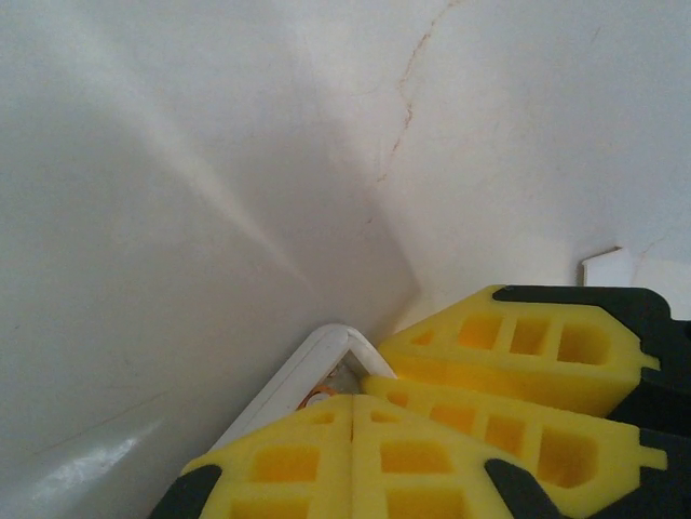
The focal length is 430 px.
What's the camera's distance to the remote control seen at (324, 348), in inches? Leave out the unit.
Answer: 4.2
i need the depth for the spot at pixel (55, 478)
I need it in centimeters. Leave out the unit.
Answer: 8.7
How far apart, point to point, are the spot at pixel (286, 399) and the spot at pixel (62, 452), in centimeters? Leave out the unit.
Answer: 4.7
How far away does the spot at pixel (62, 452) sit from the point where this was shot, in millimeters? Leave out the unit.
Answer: 86
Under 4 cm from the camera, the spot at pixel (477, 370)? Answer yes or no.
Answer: no
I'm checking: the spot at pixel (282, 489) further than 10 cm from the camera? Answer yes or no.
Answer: no
